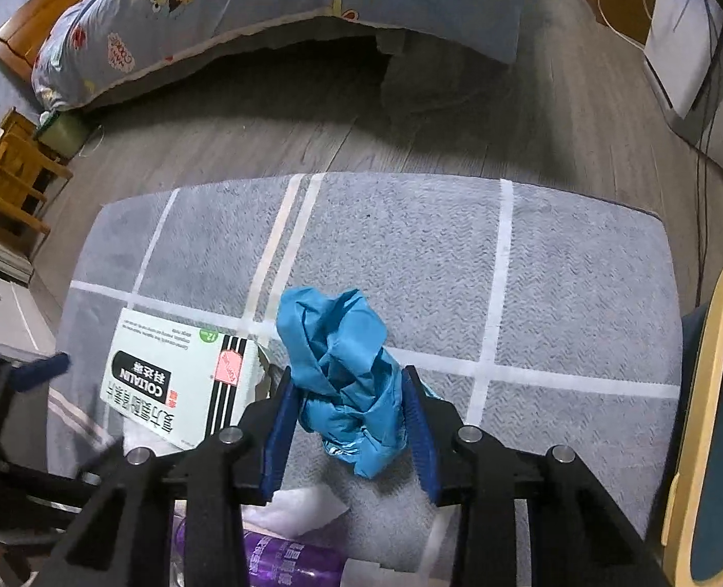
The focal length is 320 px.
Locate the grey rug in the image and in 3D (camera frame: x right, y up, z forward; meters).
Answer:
(560, 283), at (0.103, 0.006, 0.140)

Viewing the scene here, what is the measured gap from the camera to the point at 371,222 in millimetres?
175

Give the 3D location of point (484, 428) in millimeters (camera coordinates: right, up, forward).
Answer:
(57, -62, 129)

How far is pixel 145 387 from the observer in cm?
15.3

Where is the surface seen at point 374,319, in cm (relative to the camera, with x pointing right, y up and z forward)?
(0.5, -0.9, 10.7)

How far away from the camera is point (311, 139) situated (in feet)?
1.709

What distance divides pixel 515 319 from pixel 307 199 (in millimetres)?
138

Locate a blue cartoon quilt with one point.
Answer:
(262, 11)

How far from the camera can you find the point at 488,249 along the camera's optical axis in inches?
6.10

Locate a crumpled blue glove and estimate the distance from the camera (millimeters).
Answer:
[345, 369], 100 millimeters

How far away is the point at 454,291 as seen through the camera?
15.3 centimetres

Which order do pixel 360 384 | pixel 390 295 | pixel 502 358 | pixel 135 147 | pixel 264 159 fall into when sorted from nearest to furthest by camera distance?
pixel 360 384, pixel 502 358, pixel 390 295, pixel 264 159, pixel 135 147

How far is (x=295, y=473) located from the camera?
14.0 centimetres

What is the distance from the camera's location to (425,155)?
46.1 cm

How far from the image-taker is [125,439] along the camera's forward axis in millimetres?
124

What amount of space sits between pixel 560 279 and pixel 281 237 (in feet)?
0.523

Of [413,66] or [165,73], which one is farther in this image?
[165,73]

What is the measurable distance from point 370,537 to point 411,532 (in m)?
0.021

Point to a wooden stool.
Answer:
[11,184]

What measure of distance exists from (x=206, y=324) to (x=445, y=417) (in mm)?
153

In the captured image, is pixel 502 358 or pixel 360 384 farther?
pixel 502 358
